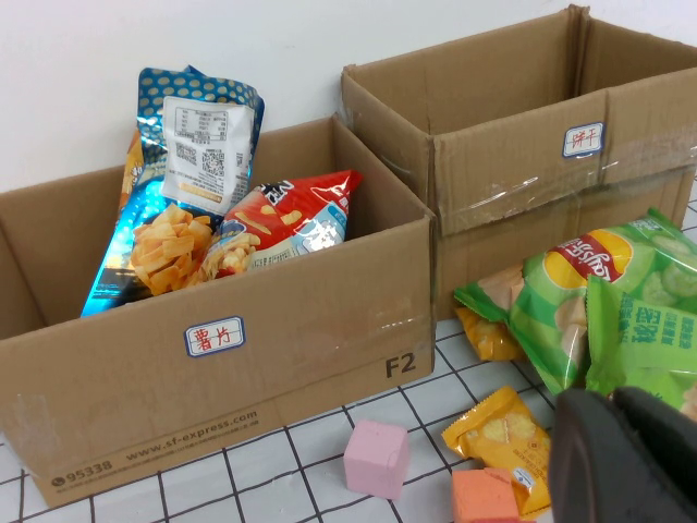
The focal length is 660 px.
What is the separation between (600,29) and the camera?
25.69 inches

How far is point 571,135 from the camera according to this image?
512 mm

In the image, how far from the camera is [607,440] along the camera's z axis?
9.1 centimetres

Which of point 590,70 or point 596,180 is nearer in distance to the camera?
point 596,180

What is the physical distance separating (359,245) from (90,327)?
0.175 m

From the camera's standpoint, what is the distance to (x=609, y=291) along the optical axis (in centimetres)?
46.3

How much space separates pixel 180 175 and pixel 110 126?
0.112 m

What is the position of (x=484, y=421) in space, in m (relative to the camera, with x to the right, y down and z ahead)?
(0.098, 0.106, 0.464)

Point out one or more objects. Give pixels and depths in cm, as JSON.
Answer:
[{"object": "green bags", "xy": [610, 295], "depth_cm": 45.9}]

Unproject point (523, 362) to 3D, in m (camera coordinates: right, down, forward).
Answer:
(0.147, 0.075, 0.541)

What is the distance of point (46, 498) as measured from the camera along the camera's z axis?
1.523 ft

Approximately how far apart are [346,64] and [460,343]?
0.281m

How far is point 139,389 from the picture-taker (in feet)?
1.428

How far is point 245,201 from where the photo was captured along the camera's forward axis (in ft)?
1.774

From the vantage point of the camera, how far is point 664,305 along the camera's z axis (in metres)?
0.482

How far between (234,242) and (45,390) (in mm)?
152

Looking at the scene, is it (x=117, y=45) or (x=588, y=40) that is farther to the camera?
(x=588, y=40)

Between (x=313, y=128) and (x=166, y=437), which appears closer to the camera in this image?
(x=166, y=437)
